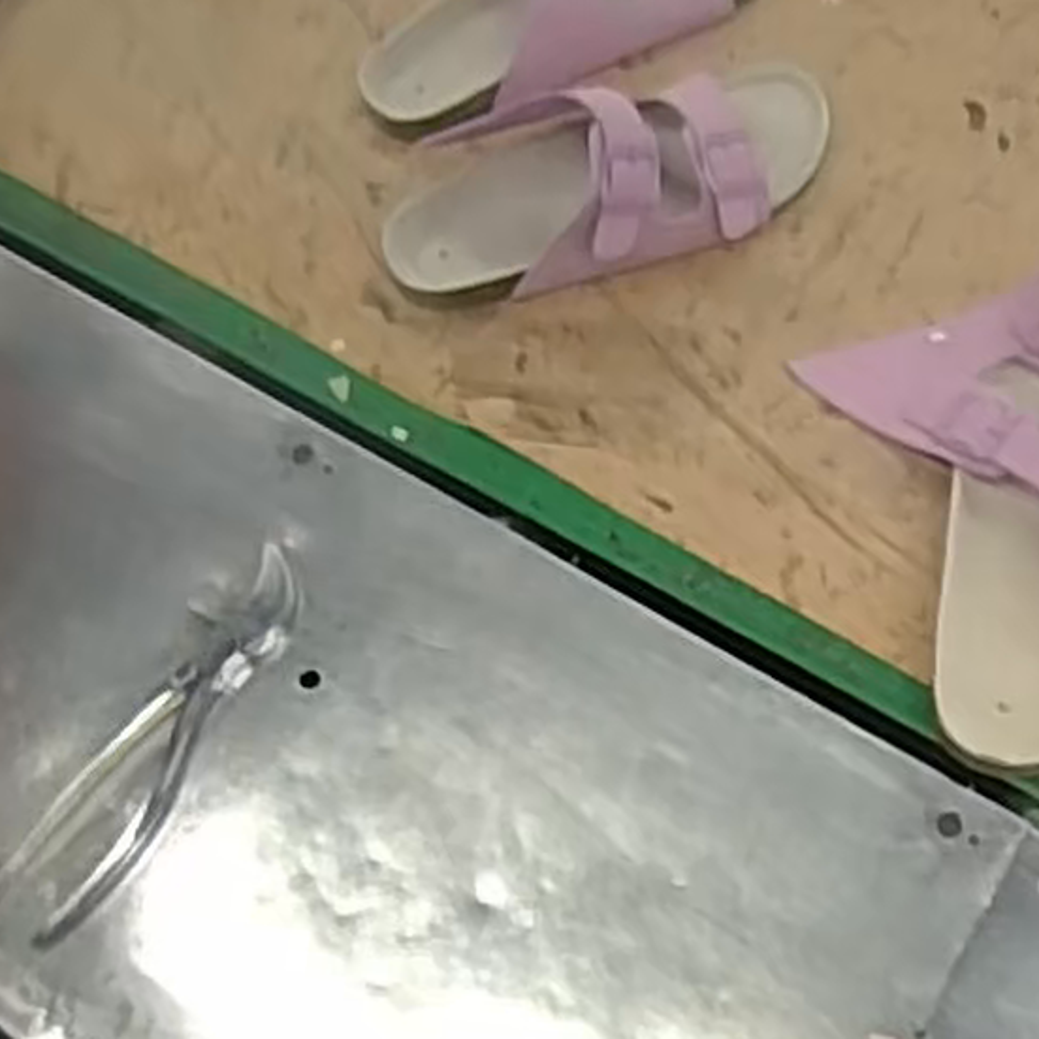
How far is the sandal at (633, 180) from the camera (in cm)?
75.1
